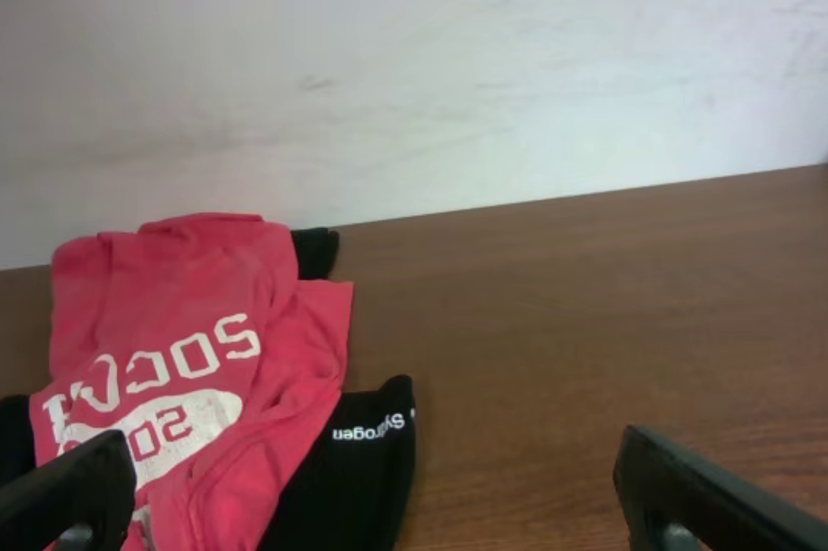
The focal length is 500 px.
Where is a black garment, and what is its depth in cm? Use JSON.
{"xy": [343, 497], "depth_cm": 27.3}
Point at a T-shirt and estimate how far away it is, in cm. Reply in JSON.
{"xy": [197, 351], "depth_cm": 37.8}
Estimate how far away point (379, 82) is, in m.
0.546
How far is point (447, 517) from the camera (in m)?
0.267
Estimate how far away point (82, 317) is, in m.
0.484
